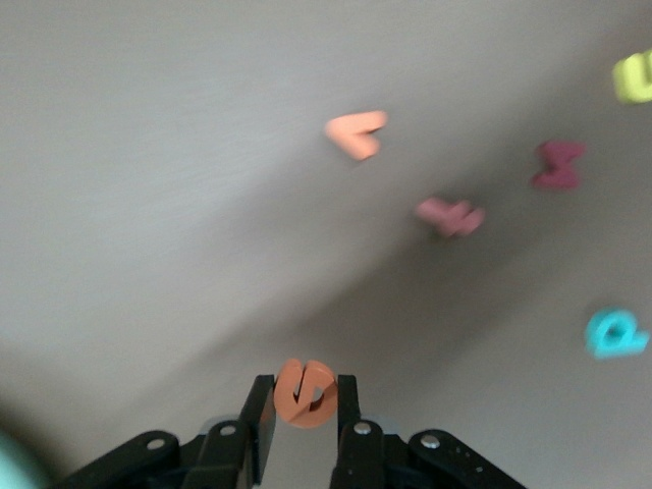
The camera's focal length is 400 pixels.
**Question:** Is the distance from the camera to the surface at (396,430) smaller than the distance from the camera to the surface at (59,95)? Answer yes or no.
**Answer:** no

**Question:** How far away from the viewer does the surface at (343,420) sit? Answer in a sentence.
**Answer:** That's 125 millimetres.

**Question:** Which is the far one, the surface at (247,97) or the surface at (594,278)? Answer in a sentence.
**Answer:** That would be the surface at (594,278).

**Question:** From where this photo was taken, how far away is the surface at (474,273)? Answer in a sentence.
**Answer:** It's roughly 223 millimetres from the lens.

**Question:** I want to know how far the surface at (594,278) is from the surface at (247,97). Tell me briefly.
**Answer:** Roughly 219 millimetres in a straight line.

